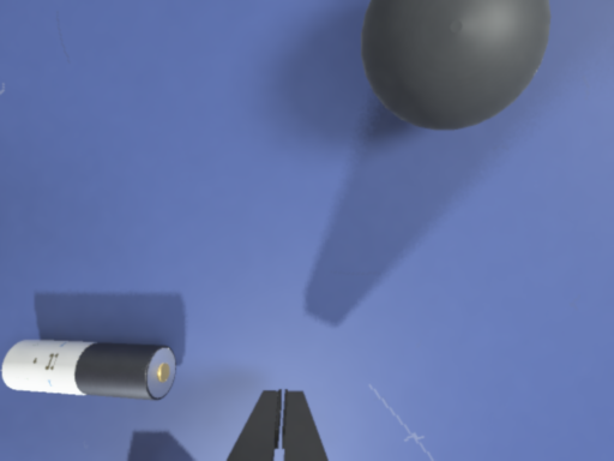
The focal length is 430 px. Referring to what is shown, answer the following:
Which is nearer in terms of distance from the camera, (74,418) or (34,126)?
(34,126)

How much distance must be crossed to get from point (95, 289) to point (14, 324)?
0.053 m

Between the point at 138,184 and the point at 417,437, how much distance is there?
143 millimetres

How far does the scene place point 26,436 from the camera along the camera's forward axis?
0.729 ft

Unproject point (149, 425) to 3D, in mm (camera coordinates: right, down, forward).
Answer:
(-72, 89, 198)

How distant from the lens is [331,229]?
5.88 inches

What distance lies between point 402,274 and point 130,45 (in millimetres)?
121

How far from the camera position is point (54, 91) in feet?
0.526

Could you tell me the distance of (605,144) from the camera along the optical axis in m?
0.122

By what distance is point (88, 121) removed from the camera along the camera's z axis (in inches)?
6.32

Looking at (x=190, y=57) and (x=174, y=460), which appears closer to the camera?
(x=190, y=57)

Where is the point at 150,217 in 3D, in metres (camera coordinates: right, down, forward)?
(-0.060, -0.005, 0.166)

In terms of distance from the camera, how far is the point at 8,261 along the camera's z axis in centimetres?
19.0

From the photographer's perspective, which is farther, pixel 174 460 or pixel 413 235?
pixel 174 460

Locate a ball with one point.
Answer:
[452, 57]

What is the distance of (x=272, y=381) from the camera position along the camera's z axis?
0.174m

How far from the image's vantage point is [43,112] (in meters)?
0.164

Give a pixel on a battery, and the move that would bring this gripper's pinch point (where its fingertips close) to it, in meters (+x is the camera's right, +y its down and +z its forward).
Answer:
(91,369), offset (-0.076, -0.004, 0.019)
